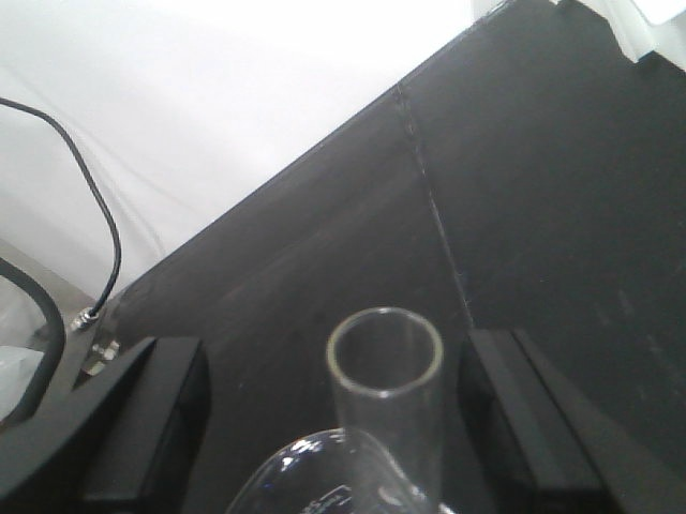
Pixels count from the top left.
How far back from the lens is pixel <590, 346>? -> about 24.1 cm
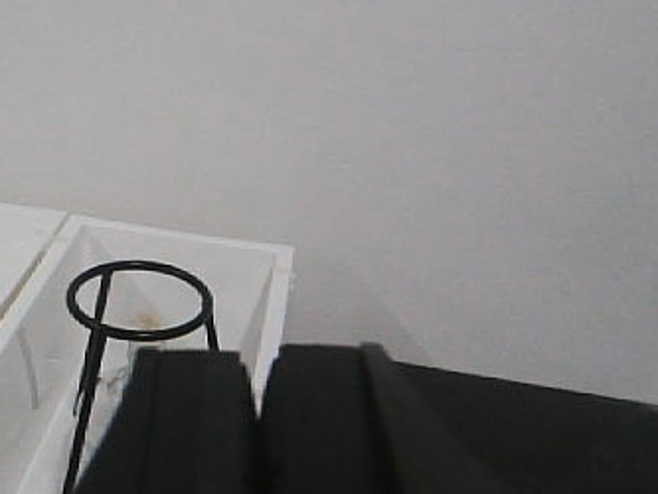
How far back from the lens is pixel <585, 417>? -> about 74.2 cm
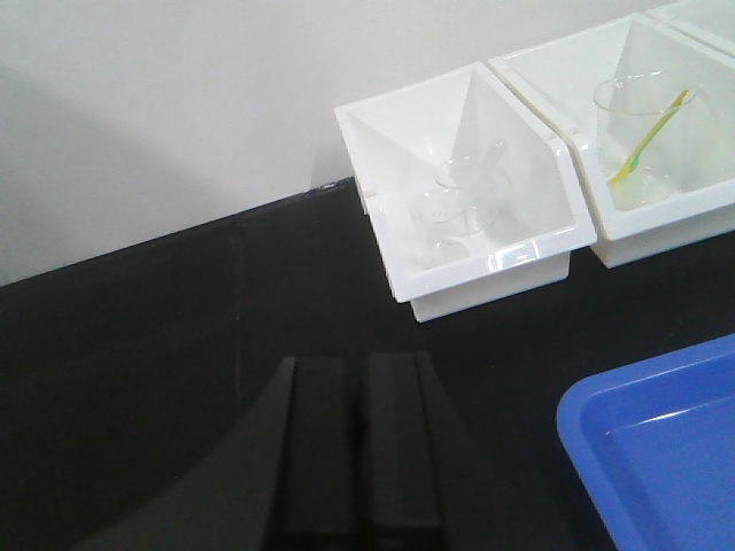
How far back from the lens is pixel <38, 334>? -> about 61.7 cm
